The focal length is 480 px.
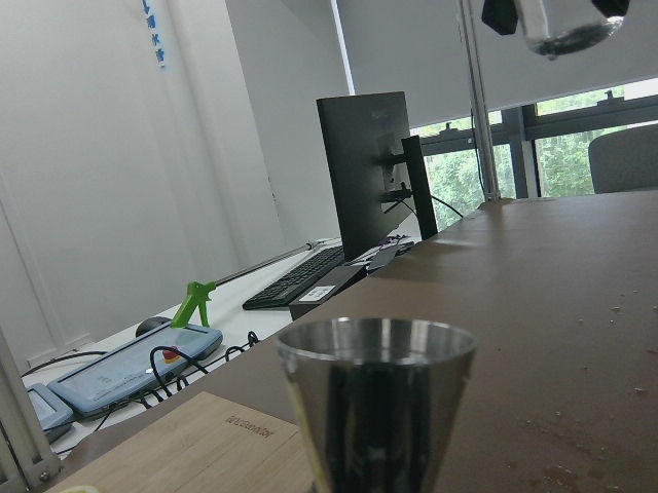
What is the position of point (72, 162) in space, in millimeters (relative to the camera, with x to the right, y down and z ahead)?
(-1277, -431, 2373)

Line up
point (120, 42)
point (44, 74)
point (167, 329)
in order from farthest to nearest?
point (120, 42), point (44, 74), point (167, 329)

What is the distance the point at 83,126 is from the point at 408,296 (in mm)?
2245

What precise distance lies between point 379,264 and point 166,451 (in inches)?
29.59

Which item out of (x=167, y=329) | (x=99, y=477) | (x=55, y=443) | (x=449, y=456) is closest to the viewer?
(x=449, y=456)

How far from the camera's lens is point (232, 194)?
8.373 feet

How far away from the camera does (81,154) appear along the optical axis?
240.8 centimetres

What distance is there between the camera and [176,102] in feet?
7.966

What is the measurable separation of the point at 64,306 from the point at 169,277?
583 mm

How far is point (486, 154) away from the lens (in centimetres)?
127.1

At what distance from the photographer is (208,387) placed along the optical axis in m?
0.626

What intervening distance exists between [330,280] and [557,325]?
571 mm

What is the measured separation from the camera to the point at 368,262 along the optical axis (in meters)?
1.228

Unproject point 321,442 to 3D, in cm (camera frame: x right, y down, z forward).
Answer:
(-0.4, 8.8, 21.9)

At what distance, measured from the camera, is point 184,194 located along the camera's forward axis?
9.026 ft

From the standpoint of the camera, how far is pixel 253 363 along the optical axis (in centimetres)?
66.7

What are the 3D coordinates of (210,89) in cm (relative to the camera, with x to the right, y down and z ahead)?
(-60.2, -80.6, 241.4)

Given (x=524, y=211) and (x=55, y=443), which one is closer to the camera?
(x=55, y=443)

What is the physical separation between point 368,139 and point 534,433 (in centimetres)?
75.4

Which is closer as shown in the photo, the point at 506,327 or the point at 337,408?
the point at 337,408

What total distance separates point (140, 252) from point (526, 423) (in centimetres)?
253.1

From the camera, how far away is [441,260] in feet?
3.054

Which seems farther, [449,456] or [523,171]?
[523,171]
